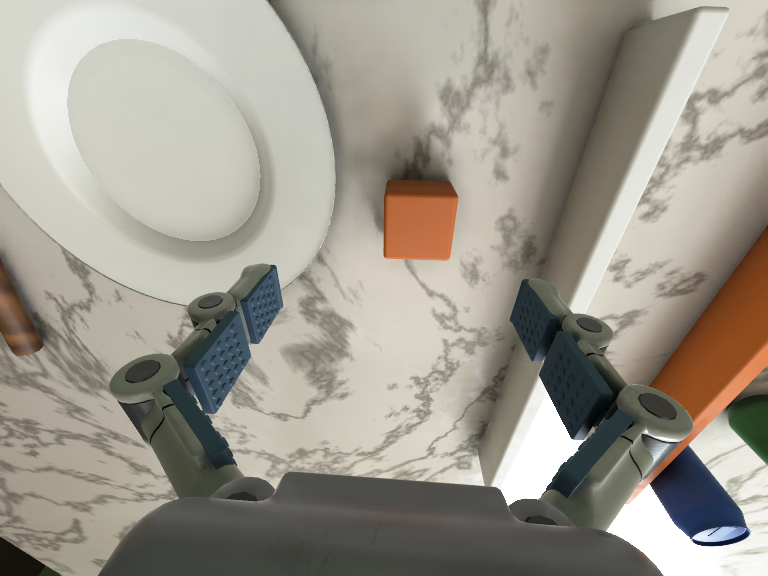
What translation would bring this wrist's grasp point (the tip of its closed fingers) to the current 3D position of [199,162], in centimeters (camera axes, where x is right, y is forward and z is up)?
(-14.6, 9.4, 9.7)

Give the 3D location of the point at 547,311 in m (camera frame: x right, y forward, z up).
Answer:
(0.060, 0.112, -0.009)

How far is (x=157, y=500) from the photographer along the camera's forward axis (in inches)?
22.41

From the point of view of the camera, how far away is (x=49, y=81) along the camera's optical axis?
205 mm

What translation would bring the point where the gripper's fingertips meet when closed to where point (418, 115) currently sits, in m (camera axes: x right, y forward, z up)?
(0.018, 0.074, 0.122)

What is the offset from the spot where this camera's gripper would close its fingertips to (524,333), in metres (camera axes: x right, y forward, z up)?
(0.053, -0.012, -0.017)

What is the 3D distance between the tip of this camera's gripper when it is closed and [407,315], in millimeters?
171

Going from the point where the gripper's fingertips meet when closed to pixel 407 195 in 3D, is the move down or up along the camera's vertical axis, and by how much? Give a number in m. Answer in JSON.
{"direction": "up", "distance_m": 0.063}

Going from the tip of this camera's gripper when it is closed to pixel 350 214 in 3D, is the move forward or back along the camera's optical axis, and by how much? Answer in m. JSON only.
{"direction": "forward", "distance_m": 0.115}

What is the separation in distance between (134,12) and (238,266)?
168mm

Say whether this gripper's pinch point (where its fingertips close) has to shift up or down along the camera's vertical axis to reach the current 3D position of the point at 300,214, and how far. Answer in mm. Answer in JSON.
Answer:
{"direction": "up", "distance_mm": 58}

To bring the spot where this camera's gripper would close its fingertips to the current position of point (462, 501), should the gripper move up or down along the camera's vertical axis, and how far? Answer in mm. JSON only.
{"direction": "down", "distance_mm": 33}

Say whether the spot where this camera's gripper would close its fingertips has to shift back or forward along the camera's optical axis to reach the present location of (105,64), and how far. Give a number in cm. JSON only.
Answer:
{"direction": "forward", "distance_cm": 6.3}

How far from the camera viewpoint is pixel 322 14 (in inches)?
7.39

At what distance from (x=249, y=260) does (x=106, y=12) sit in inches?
6.62

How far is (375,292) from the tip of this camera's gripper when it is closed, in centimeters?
15.6

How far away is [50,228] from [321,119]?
24.7cm

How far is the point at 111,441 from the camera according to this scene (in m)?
0.466

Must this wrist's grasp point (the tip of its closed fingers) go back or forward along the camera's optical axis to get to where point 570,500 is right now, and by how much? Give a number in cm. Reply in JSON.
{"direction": "back", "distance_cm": 7.5}

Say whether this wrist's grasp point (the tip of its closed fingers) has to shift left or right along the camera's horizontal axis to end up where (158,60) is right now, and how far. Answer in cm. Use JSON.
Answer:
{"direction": "left", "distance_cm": 15.3}
